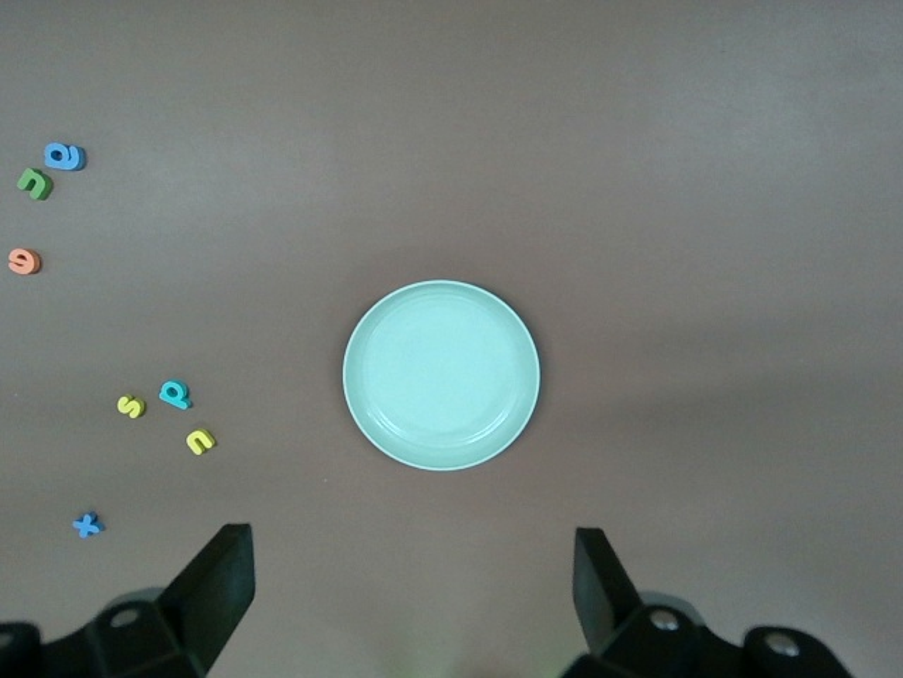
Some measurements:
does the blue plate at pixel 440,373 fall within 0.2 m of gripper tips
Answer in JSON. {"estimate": false}
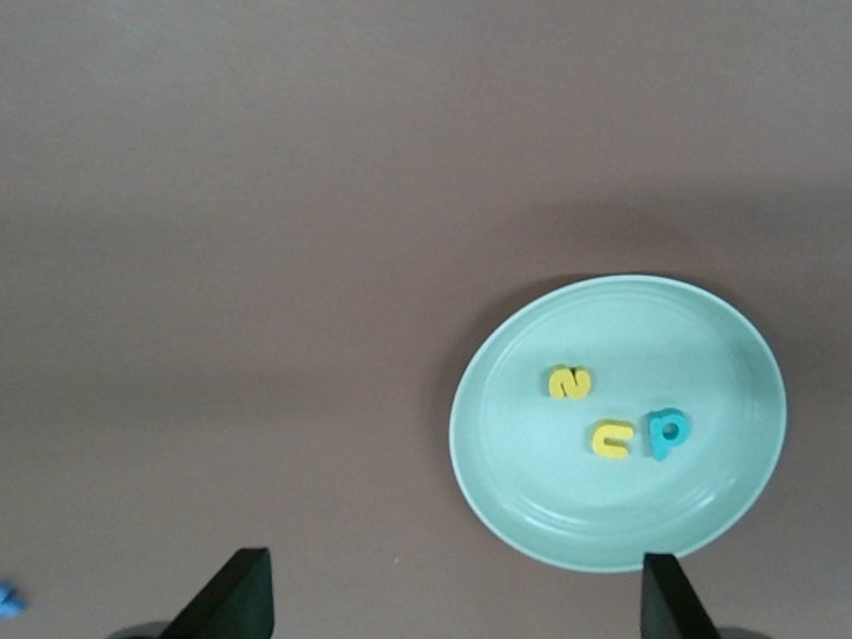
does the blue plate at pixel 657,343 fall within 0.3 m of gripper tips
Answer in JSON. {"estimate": true}
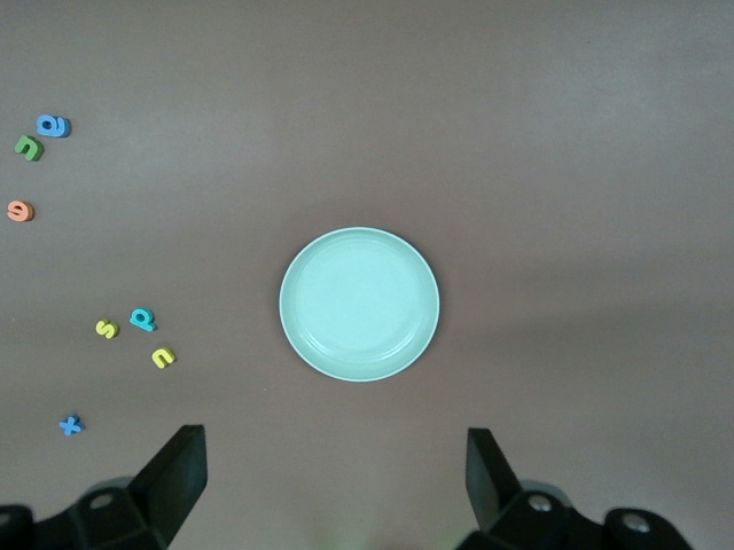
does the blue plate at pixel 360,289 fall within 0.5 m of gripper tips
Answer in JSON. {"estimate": true}
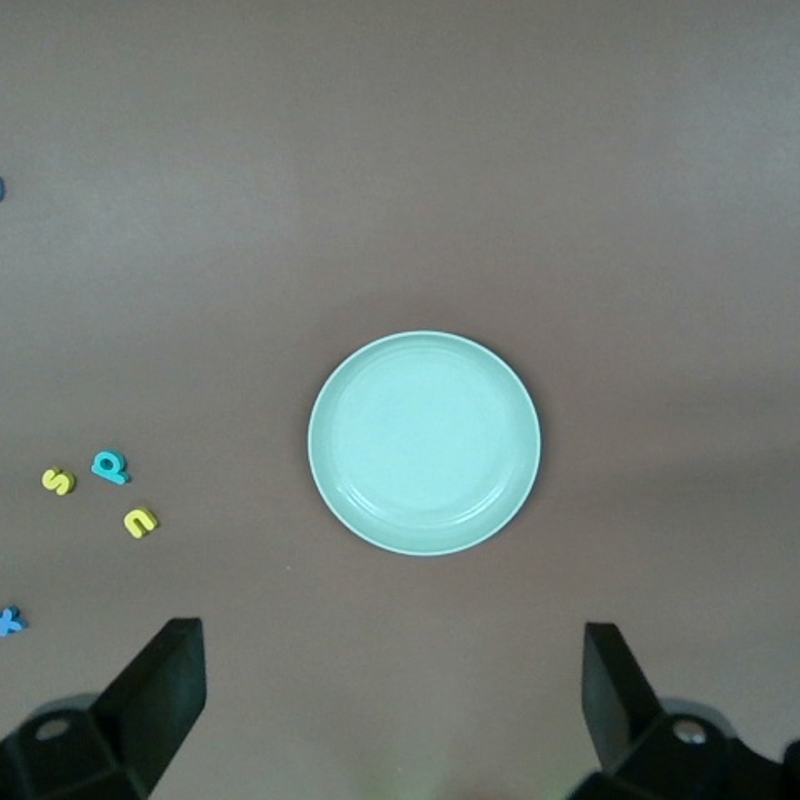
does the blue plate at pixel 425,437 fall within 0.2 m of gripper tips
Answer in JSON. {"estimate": false}
